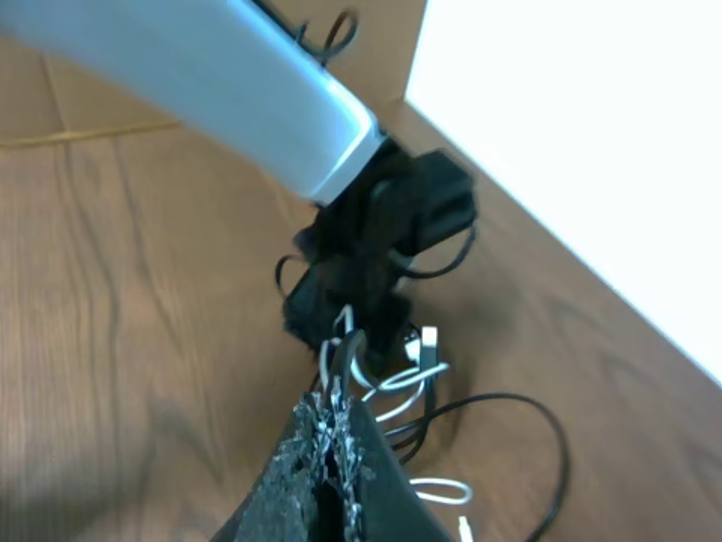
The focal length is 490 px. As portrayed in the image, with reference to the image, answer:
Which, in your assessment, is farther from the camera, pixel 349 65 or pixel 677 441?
pixel 349 65

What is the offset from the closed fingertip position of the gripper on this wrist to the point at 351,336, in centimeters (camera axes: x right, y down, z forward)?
(-0.1, 2.0, 31.4)

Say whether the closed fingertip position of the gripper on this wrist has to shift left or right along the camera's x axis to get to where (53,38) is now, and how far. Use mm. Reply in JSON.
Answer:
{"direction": "left", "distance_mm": 87}

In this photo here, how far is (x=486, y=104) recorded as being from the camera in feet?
2.581

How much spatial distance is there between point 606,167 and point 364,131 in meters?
0.505

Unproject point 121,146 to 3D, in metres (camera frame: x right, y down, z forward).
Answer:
(-0.370, -0.192, 0.719)

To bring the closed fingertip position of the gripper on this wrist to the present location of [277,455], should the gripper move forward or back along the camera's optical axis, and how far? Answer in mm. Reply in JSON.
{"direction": "back", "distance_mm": 18}

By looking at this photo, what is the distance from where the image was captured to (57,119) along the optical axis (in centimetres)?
69.5

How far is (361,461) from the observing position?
7.3cm

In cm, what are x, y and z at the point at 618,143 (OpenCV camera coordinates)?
(31.1, -15.4, 61.6)

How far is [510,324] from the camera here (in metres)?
0.591

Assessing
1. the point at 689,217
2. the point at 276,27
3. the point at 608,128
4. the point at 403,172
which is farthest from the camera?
the point at 608,128

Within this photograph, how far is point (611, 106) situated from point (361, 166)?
495 millimetres

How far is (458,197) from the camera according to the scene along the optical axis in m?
0.358

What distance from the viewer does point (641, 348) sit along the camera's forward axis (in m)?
0.598

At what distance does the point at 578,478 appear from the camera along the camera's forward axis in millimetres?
468

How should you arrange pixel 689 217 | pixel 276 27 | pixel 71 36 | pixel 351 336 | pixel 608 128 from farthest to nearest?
1. pixel 608 128
2. pixel 689 217
3. pixel 351 336
4. pixel 276 27
5. pixel 71 36

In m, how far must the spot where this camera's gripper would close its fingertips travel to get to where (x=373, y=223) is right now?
0.207

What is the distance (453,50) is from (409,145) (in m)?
0.168

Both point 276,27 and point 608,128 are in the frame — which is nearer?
point 276,27

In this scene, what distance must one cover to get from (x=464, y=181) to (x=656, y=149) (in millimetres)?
348

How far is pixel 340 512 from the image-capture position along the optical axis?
62mm

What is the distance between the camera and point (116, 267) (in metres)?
0.552

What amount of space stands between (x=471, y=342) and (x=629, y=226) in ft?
0.842

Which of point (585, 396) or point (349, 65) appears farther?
point (349, 65)

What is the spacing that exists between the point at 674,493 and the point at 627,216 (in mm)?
316

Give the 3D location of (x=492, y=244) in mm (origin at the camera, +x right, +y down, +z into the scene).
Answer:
(179, -36, 690)
